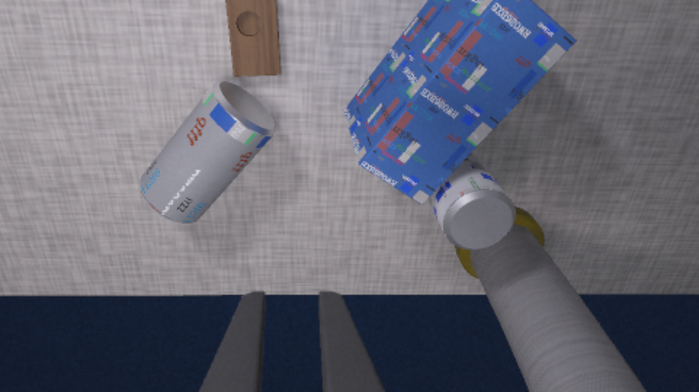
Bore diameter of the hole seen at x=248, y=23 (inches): 0.8
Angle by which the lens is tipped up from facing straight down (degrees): 31
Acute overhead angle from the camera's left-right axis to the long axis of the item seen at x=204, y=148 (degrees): 47
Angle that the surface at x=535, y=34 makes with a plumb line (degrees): 90
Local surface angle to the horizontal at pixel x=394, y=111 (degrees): 89
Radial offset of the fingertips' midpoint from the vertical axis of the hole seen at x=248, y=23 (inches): 1.8
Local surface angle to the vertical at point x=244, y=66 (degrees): 90
